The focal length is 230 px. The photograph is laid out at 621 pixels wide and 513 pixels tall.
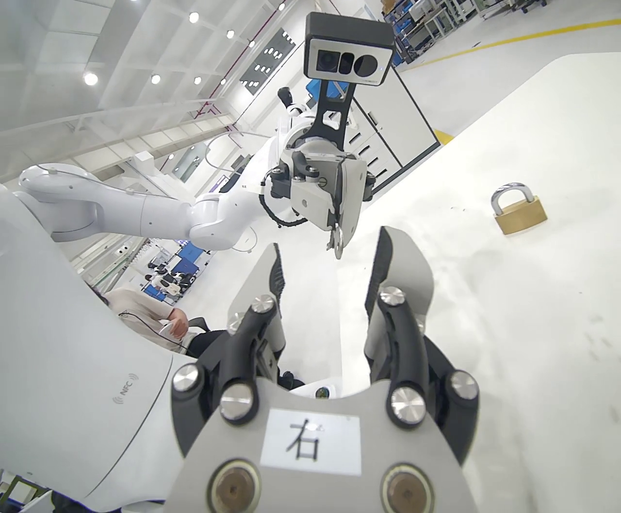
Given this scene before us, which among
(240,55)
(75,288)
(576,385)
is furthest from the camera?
(240,55)

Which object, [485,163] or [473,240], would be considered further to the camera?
[485,163]

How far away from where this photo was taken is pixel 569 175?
0.255 metres

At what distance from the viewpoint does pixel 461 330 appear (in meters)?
0.240

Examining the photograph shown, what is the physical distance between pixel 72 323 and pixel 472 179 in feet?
1.979

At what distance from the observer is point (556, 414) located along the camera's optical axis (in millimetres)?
149

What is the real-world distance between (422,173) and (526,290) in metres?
0.352

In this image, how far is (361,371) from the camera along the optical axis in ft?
0.974

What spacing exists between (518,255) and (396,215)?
0.812 feet

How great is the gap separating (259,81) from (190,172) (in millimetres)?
2671

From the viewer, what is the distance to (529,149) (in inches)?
12.82

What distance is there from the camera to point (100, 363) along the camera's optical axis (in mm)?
268

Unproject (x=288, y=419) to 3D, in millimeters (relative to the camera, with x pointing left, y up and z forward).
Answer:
(8, -42, 54)

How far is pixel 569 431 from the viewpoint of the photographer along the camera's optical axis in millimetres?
138

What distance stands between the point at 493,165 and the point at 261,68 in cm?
638.1

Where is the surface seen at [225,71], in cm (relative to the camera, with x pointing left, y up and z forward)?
(220.4, 393.2, 518.8)

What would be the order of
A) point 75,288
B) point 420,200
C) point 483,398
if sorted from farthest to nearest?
point 420,200 → point 75,288 → point 483,398

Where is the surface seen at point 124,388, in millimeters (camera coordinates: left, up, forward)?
(250, -184, 271)

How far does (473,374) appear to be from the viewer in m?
0.206

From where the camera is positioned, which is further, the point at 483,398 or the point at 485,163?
the point at 485,163

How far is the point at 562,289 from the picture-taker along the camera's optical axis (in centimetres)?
19.6

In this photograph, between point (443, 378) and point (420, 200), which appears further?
point (420, 200)

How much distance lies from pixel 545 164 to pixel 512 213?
10.8cm
